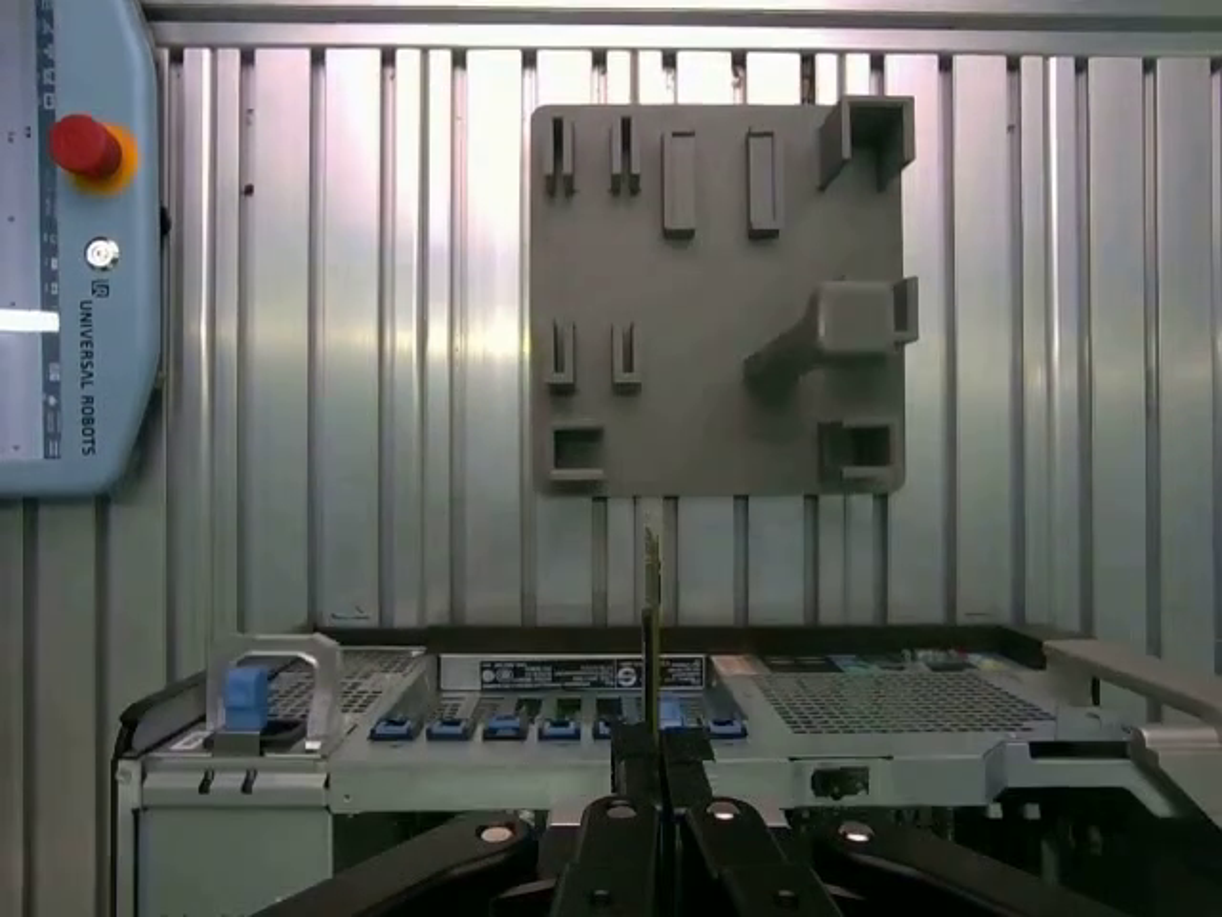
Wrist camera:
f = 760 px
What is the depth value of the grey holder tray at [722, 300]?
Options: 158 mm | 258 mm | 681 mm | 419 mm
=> 419 mm
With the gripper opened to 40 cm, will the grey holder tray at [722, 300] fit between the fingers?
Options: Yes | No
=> Yes
